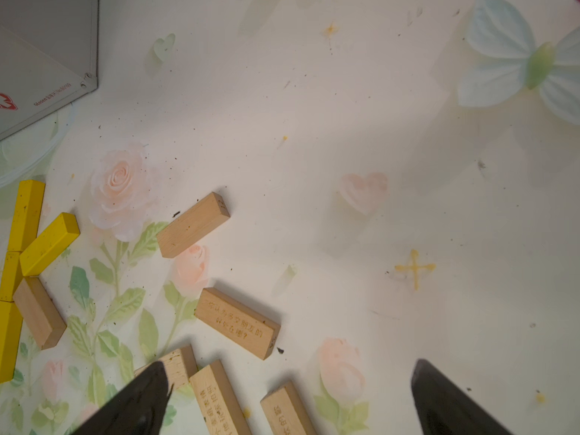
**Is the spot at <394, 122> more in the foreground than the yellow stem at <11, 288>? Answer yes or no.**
Yes.

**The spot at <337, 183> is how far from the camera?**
The camera is 215 mm from the spot at <337, 183>.

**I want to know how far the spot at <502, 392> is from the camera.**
156 mm from the camera.

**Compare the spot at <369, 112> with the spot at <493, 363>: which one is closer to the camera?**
Pretty sure it's the spot at <493, 363>.

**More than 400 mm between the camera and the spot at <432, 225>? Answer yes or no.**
No.

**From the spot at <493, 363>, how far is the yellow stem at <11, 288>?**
About 519 mm.

